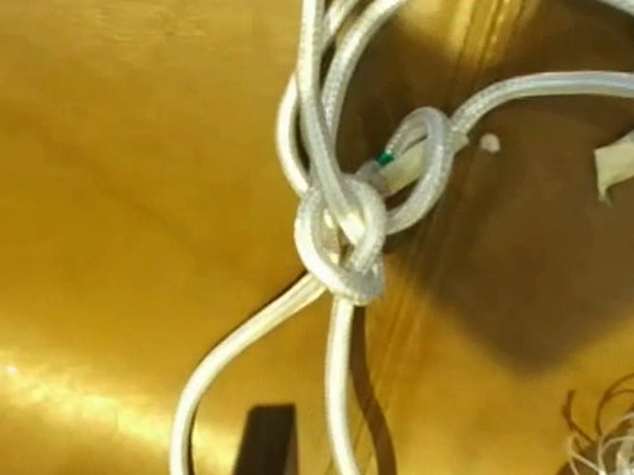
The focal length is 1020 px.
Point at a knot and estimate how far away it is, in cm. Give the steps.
Location: (338, 244)
Edge pixels: (293, 235), (384, 243)
Span in the image = √((384 − 293)² + (243 − 235)²) = 91 px
Real span ≈ 2.5 cm
Distance from the camera = focal length × real span / span in the image = 1020 × 2.5 / 91 = 28.0 cm
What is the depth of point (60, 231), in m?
0.312
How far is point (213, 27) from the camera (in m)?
0.279
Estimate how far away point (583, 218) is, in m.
0.284
